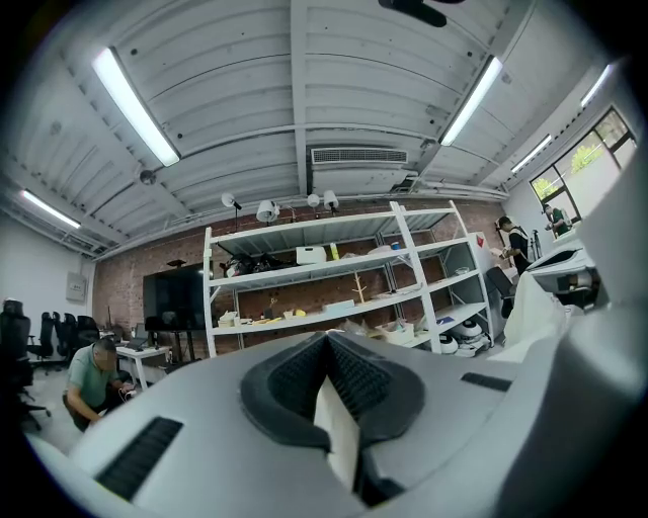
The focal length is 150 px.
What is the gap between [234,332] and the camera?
1.054m

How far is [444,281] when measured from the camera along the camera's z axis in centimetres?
131.3

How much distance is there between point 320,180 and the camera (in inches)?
69.73

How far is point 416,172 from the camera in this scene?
78.62 inches

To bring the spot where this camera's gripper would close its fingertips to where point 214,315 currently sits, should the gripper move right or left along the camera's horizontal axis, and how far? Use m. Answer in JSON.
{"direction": "left", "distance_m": 1.029}

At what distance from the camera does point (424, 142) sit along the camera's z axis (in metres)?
1.279

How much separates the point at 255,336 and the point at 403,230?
2033 millimetres

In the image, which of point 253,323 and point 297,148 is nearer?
point 253,323

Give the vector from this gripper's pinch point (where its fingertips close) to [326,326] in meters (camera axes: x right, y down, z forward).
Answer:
(0.015, 0.754, 1.610)

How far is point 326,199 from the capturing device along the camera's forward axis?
153.0 cm

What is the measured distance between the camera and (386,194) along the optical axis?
2155 millimetres

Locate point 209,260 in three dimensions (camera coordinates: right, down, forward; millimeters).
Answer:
(-1066, 20, 1216)

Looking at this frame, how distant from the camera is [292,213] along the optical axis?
6.919 feet

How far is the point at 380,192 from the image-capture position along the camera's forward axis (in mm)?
2195

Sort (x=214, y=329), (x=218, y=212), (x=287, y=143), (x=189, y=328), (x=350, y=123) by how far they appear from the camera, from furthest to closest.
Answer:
(x=218, y=212) > (x=287, y=143) > (x=350, y=123) > (x=189, y=328) > (x=214, y=329)

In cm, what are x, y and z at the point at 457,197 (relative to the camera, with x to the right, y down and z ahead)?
(272.4, -125.0, 243.4)

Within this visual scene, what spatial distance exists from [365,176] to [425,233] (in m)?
1.322

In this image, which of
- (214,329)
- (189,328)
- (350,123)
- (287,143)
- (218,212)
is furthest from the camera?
(218,212)

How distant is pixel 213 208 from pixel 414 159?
3.333m

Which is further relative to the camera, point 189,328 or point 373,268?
point 373,268

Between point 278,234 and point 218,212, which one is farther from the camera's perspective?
point 218,212

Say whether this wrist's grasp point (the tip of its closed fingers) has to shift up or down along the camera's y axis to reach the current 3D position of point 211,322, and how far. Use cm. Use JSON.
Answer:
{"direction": "down", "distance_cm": 49.1}

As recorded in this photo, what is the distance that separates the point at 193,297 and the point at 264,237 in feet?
3.208

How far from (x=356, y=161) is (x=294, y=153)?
29.87 inches

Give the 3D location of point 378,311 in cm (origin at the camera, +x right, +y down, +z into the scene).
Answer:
(67.9, 67.1, 182.1)

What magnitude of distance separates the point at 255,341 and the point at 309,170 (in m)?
2.191

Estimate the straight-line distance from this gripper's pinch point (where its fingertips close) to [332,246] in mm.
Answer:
1434
